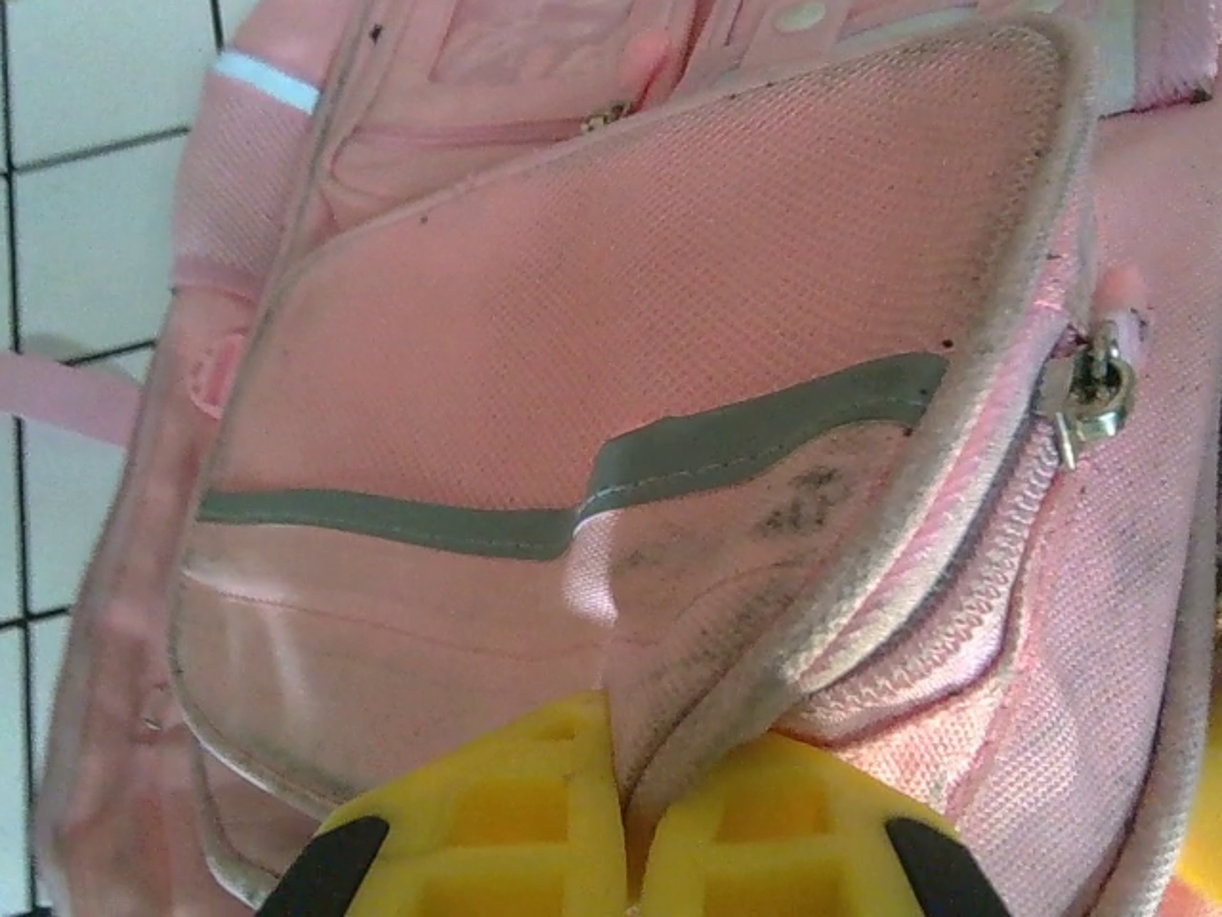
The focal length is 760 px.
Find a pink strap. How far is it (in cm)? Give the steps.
Position in the image: (86, 402)
Opposite edges: (58, 426), (73, 367)
Size in the image = sqrt((73 - 58)**2 + (426 - 367)**2) = 61 px
Real size ~ 2.5 cm
Depth = focal length * real size / size in the image = 760 * 2.5 / 61 = 31.1 cm
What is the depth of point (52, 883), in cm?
23.6
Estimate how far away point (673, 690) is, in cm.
7.9
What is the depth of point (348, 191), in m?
0.25
